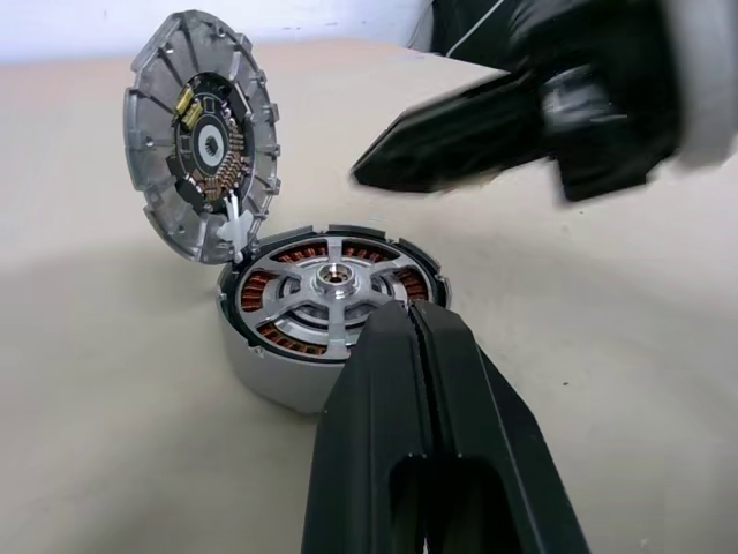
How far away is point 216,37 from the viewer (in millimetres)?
160

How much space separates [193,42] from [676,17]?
137 millimetres

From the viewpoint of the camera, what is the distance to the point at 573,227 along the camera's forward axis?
27.1cm

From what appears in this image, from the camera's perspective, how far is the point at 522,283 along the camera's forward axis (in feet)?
0.74

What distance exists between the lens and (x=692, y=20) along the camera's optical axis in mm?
101

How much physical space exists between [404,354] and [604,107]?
0.09m

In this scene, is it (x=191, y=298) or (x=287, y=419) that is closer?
(x=287, y=419)

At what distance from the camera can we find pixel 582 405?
168mm

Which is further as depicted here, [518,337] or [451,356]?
[518,337]

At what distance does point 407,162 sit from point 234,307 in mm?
81

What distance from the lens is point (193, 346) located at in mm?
184

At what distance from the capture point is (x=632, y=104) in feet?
0.37

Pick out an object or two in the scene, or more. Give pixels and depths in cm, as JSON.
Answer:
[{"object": "motor housing", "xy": [302, 367], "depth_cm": 14.4}, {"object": "spoked rotor", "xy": [331, 281], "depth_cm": 17.8}, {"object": "lid", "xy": [204, 137], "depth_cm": 16.6}]

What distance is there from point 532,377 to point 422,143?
99 millimetres

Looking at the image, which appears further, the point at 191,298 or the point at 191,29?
the point at 191,298

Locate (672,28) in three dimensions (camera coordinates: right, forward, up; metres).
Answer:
(0.070, 0.101, 0.057)

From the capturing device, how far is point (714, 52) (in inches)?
3.96

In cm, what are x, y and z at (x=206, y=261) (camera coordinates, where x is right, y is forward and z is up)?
(-5.7, 16.4, 0.7)
